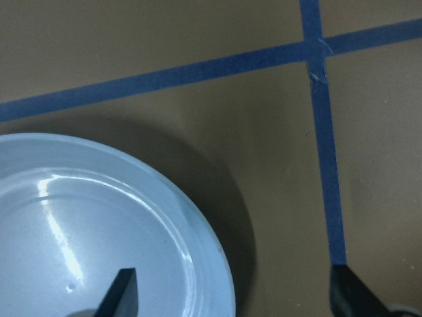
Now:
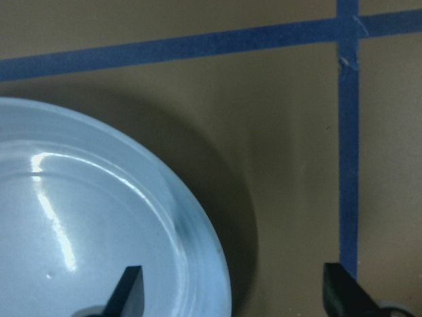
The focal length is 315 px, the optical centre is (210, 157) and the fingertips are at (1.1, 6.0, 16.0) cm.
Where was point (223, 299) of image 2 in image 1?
[227, 295]
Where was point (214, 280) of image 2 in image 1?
[218, 279]
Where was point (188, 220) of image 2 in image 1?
[191, 226]
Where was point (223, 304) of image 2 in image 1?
[228, 299]
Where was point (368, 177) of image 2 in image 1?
[346, 175]
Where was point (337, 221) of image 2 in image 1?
[323, 216]
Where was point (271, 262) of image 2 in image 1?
[268, 257]
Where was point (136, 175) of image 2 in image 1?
[142, 190]
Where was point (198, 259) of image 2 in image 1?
[203, 261]
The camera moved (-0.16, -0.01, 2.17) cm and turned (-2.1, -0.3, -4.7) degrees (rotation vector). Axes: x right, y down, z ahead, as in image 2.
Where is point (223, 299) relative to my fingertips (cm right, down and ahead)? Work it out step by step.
Match in image 1: (227, 295)
Lens distortion: small
Corrected for the turn = (227, 295) rotated by (2.1, 0.3, 4.7) degrees = (218, 282)
Parallax in y = 282 − 299 = -17 px
Pixels from centre = 282 − 157 = 125 px
Depth = (focal length × move down − pixels from centre × move ahead) / parallax = (315 × (-0.01) − 125 × 2.17) / (-17) = (-3.15 − 271.25) / (-17) = -274.4 / (-17) = 16.1 cm
Right of the camera = (x − centre x) × depth / focal length = (223 − 210) × 16.1 / 315 = 0.7 cm
Down from the camera = (y − centre y) × depth / focal length = (299 − 157) × 16.1 / 315 = 7.3 cm
From the fingertips = (right, down, depth) − fingertips = (0.7, 7.3, 16.1) − (1.1, 6.0, 16.0) = (-0.4, 1.3, 0.1) cm
Would the fingertips close on that exact spot? maybe
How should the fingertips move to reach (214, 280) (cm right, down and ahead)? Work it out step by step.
Match in image 1: (218, 279)
Lens distortion: small
Corrected for the turn = (218, 279) rotated by (2.1, 0.3, 4.7) degrees = (210, 266)
Parallax in y = 266 − 280 = -14 px
Pixels from centre = 266 − 157 = 109 px
Depth = (focal length × move down − pixels from centre × move ahead) / parallax = (315 × (-0.01) − 109 × 2.17) / (-14) = (-3.15 − 236.53) / (-14) = -239.68 / (-14) = 17.1 cm
Right of the camera = (x − centre x) × depth / focal length = (214 − 210) × 17.1 / 315 = 0.2 cm
Down from the camera = (y − centre y) × depth / focal length = (280 − 157) × 17.1 / 315 = 6.7 cm
From the fingertips = (right, down, depth) − fingertips = (0.2, 6.7, 17.1) − (1.1, 6.0, 16.0) = (-0.9, 0.7, 1.1) cm
Would the fingertips close on that exact spot? maybe
